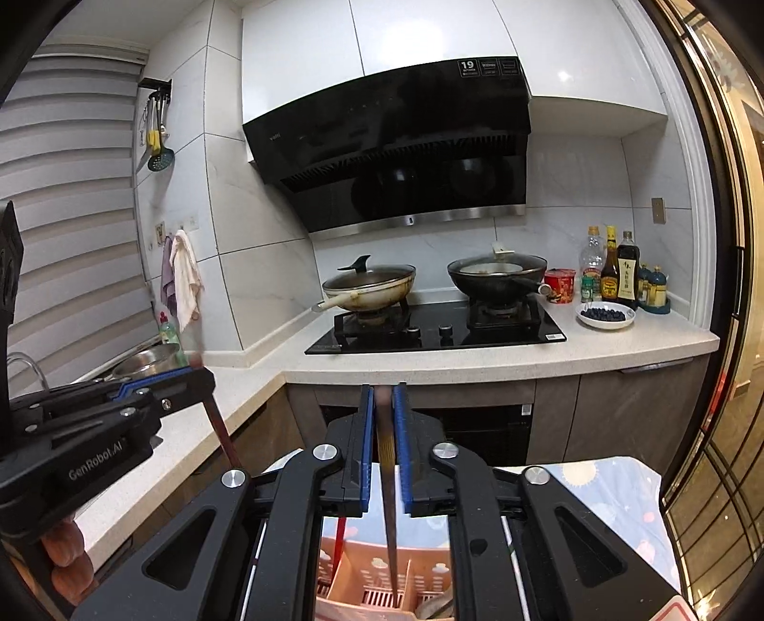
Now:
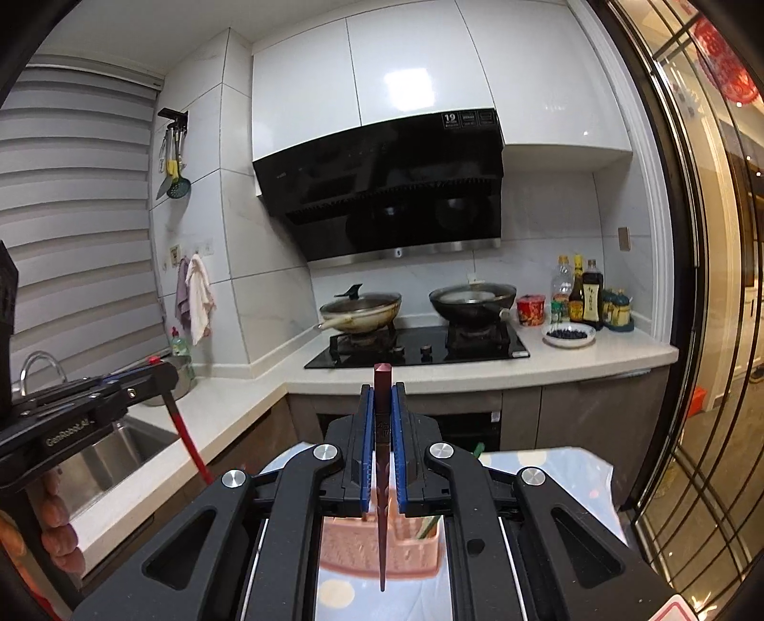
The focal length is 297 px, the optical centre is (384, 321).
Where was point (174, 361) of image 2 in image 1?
[163, 350]
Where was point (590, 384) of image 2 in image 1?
[631, 374]
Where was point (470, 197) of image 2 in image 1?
[488, 160]
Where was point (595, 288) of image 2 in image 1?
[631, 263]
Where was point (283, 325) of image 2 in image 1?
[282, 304]
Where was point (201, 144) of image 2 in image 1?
[185, 111]
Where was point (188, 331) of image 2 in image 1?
[175, 316]
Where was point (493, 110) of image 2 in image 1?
[516, 59]
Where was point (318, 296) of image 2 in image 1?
[322, 271]
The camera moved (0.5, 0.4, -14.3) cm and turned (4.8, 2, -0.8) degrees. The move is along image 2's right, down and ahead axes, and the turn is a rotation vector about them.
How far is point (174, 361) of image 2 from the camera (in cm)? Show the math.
Match in image 1: (163, 350)
Lens distortion: too large to triangulate
Depth ≈ 89.7 cm
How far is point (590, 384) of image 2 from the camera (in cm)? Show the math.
Match in image 1: (631, 374)
Lens distortion: too large to triangulate
Depth ≈ 70.6 cm
